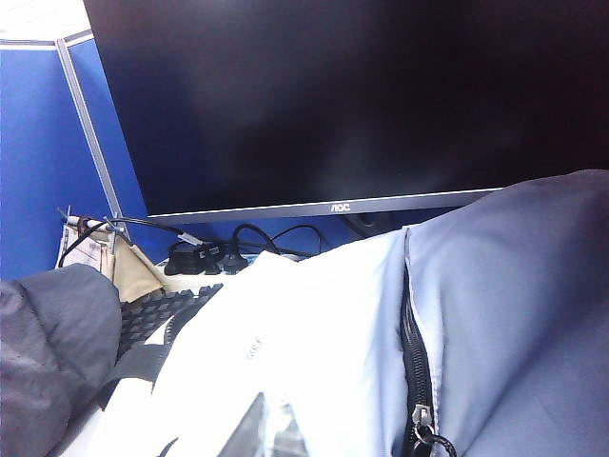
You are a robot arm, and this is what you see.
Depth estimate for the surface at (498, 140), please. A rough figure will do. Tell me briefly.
Around 44 cm.

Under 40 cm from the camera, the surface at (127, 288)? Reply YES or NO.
NO

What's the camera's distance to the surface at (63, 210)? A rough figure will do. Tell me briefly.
Somewhere near 77 cm.

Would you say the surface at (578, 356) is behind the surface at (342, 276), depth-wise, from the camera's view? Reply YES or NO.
NO

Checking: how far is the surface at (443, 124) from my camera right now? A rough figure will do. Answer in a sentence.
Its depth is about 45 cm.

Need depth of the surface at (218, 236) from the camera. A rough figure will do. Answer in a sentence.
I'd say 75 cm.

